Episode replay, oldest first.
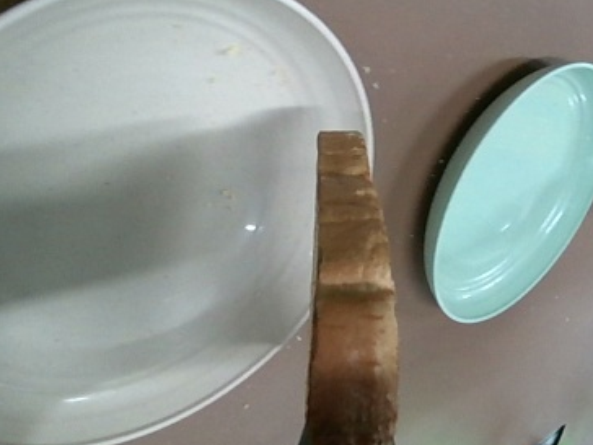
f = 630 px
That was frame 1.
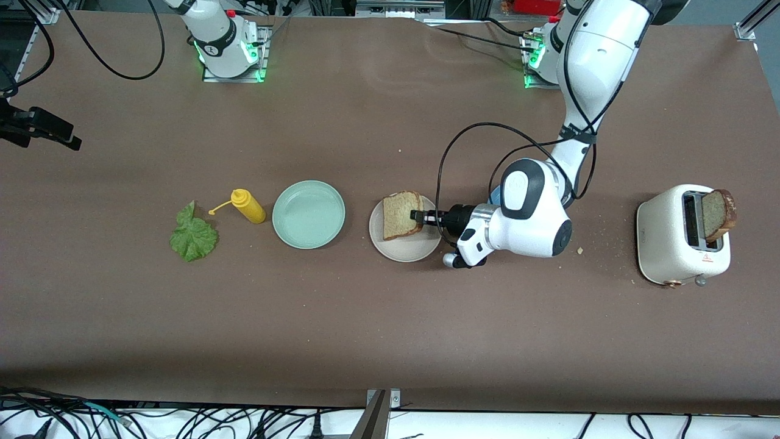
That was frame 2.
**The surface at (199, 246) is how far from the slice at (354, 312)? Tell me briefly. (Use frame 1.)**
approx 17cm

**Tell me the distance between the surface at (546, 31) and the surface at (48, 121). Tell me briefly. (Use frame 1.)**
Close to 31cm.

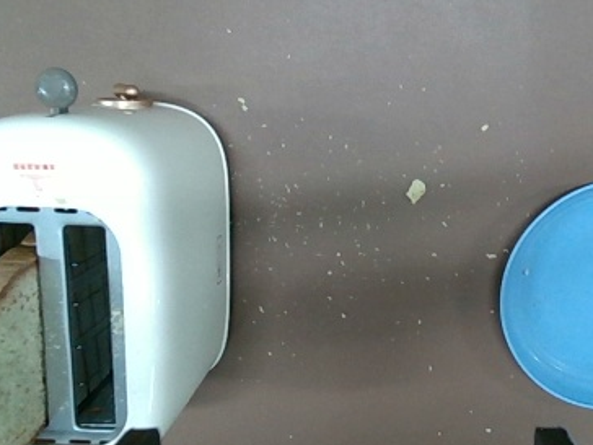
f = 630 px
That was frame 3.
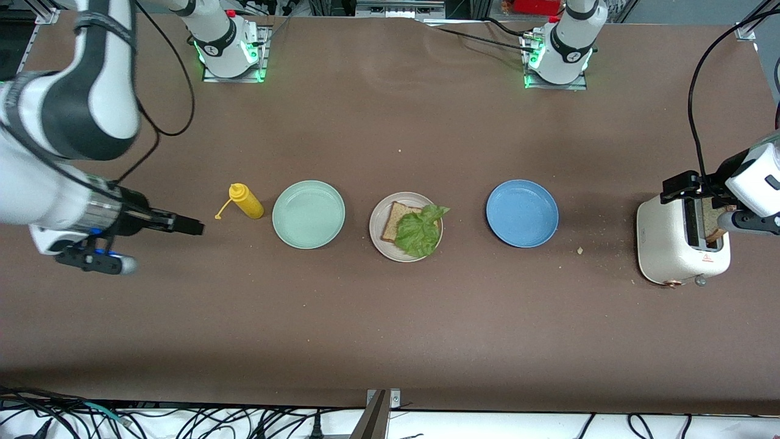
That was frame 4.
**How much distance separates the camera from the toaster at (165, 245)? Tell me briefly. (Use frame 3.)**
It's 40cm away.

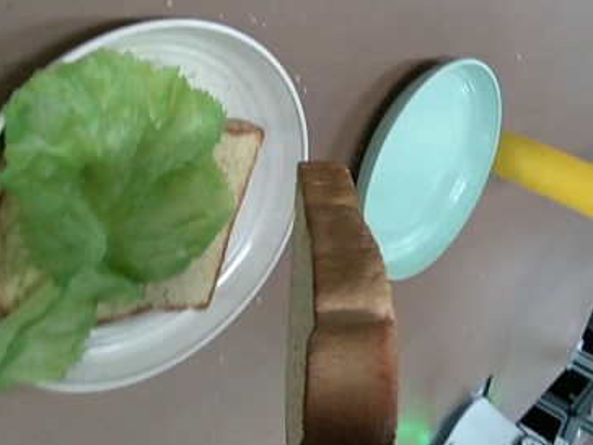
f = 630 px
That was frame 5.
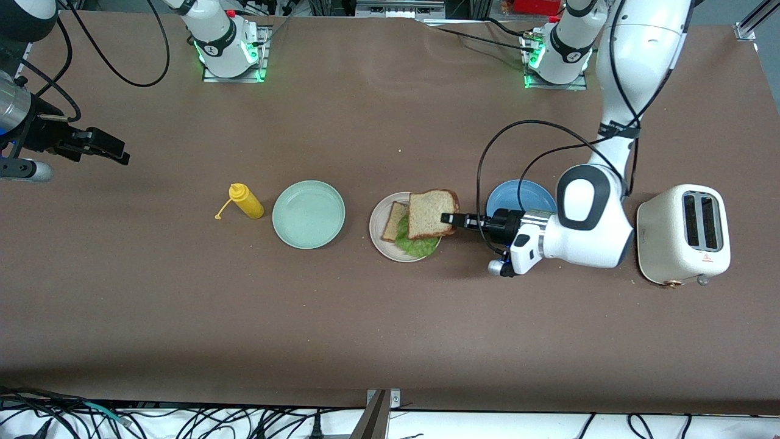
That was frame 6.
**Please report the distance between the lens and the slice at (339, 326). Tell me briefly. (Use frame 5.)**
12cm or so.

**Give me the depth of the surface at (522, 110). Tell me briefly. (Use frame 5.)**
It's roughly 69cm from the lens.

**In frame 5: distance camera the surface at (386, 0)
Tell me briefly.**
It's 44cm away.

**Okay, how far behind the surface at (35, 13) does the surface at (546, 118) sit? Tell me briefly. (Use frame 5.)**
The surface at (546, 118) is 47cm farther back.

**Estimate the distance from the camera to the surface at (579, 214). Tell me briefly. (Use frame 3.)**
49cm from the camera.

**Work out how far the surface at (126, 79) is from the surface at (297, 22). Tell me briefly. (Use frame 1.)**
My estimate is 7cm.

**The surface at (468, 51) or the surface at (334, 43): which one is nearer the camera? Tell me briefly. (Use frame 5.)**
The surface at (334, 43) is closest.

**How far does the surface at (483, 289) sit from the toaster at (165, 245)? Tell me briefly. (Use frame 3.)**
My estimate is 27cm.

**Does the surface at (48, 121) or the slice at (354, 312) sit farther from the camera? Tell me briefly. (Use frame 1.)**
The surface at (48, 121) lies farther out.

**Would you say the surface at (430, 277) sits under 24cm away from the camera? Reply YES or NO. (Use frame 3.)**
NO

